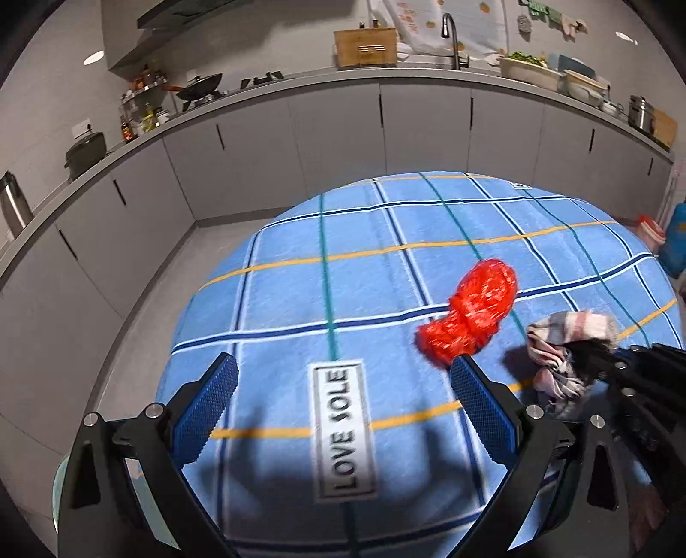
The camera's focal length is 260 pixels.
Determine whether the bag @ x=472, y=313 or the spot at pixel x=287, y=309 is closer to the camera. the bag @ x=472, y=313
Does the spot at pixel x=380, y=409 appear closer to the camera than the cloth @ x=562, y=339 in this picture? no
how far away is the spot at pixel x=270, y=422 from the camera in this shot 0.152 m
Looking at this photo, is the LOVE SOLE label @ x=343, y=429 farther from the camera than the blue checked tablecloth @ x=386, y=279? no
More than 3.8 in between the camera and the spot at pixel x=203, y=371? yes
